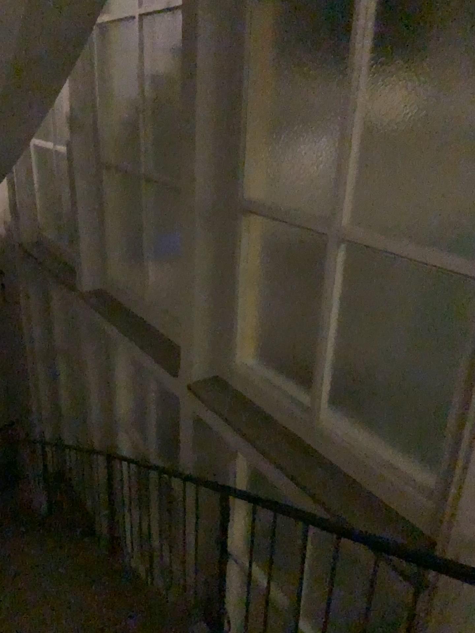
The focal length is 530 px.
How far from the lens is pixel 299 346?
238 centimetres

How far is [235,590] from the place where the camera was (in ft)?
10.1

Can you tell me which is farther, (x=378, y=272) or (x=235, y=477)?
(x=235, y=477)

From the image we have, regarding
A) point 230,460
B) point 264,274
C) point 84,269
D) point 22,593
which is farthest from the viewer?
point 84,269

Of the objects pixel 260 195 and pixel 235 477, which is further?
pixel 235 477

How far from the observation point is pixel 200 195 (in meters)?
2.57

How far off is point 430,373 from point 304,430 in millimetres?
787

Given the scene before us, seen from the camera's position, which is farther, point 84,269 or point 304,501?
point 84,269

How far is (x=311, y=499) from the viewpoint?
2148 mm

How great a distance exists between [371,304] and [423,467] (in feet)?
2.10

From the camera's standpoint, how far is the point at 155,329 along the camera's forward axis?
3.54 m

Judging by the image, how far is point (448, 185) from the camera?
5.44ft

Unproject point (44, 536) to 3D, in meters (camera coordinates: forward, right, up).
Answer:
(4.50, -1.64, -1.94)

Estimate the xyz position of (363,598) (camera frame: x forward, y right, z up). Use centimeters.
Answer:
(228, 55, -125)

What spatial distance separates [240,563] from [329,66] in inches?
104

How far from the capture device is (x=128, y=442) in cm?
428

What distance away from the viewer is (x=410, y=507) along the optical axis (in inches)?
76.9

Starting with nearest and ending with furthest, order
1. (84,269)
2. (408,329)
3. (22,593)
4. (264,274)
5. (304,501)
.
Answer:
1. (408,329)
2. (304,501)
3. (264,274)
4. (22,593)
5. (84,269)

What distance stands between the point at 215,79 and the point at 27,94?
1.09m

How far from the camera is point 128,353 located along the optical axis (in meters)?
4.17

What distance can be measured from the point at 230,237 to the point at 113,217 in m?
1.50

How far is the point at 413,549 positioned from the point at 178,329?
1612mm

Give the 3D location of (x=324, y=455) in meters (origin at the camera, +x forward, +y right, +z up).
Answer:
(2.29, 0.38, -0.63)
